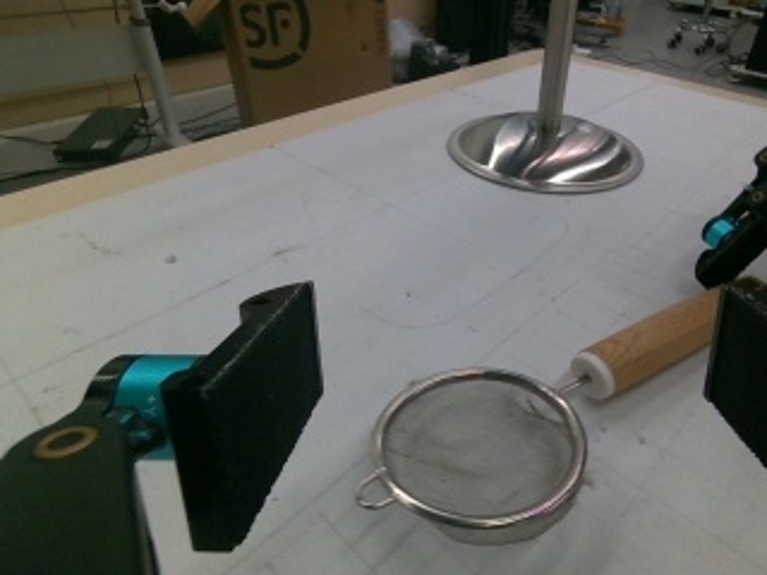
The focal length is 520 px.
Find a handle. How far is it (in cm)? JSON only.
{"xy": [626, 358], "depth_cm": 20.3}
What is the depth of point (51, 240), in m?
0.279
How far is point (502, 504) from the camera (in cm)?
17.0
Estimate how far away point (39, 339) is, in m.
0.219
